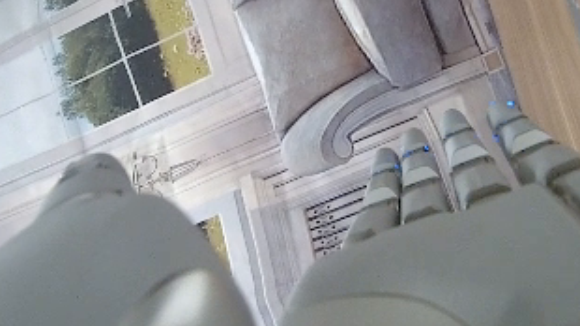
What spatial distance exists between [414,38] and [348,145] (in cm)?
16.8

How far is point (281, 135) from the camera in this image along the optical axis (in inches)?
24.44

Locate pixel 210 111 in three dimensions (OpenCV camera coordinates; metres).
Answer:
(-0.117, -0.076, 0.664)

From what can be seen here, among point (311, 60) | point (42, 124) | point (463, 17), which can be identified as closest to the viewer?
point (463, 17)

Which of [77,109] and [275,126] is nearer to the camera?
[275,126]

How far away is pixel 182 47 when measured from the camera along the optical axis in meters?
0.670

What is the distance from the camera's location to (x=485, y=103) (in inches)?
20.41

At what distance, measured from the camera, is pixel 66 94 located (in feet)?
2.412

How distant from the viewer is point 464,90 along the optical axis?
53.0cm

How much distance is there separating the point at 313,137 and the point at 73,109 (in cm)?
40.3

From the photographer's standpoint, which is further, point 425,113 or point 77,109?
point 77,109

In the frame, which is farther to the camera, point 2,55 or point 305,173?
point 2,55

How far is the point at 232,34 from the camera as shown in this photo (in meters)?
0.644

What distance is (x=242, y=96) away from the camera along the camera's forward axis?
0.647 meters

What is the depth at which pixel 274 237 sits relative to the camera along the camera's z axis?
1.986 feet

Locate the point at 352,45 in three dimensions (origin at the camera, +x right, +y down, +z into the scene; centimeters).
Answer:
(9.4, -15.8, 59.0)

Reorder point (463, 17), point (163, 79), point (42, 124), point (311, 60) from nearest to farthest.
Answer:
point (463, 17), point (311, 60), point (163, 79), point (42, 124)

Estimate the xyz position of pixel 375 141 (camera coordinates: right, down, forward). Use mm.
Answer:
(122, -28, 572)

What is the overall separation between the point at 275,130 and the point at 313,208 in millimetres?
120

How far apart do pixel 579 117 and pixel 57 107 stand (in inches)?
29.40

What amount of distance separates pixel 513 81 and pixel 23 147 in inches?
30.00

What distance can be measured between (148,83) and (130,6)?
0.118m

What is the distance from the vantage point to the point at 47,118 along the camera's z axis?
74.5 centimetres
